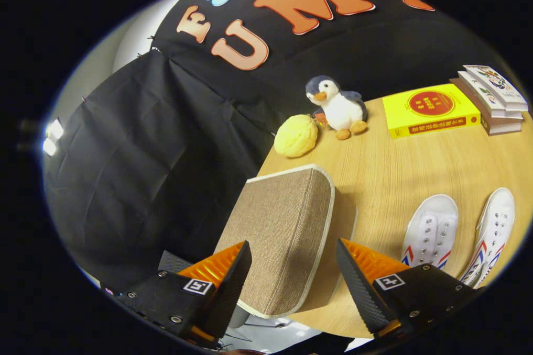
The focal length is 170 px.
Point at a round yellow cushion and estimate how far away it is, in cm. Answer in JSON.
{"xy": [295, 135], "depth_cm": 54.3}
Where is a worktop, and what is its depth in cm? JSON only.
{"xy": [395, 166], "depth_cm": 33.5}
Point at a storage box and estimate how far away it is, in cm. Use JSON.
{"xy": [280, 234], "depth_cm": 21.4}
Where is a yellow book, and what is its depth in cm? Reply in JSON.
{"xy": [429, 110], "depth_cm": 29.6}
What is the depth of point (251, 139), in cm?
108.8
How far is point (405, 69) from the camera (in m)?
0.408
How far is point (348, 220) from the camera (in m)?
0.301
